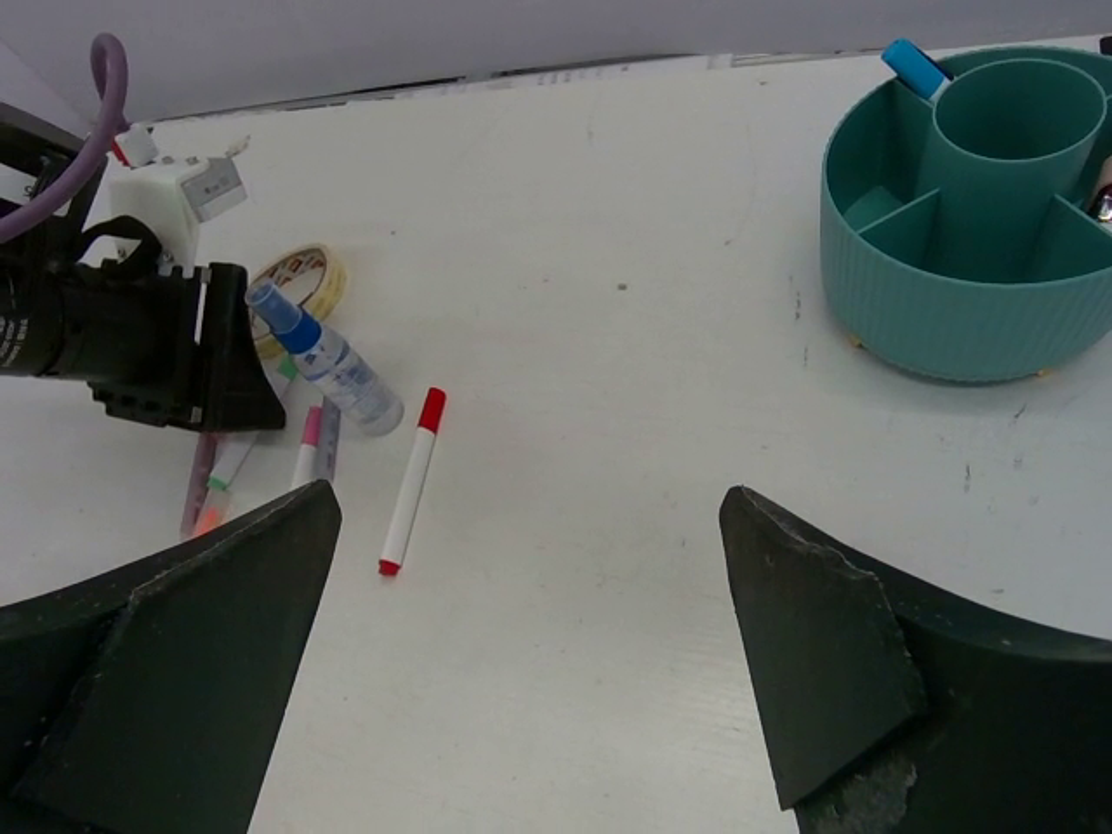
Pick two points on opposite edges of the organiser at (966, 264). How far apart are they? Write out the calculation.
Real span ≈ 16.3 cm
Edge pixels: (966, 54), (966, 381)
Span in pixels = 381 - 54 = 327 px
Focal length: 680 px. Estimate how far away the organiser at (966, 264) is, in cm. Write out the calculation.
Depth = focal length * real span / span in pixels = 680 * 16.3 / 327 = 33.9 cm
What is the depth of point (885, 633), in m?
0.079
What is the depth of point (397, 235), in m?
0.542
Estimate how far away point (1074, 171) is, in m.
0.274
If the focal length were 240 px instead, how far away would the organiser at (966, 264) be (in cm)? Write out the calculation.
Depth = focal length * real span / span in pixels = 240 * 16.3 / 327 = 12.0 cm
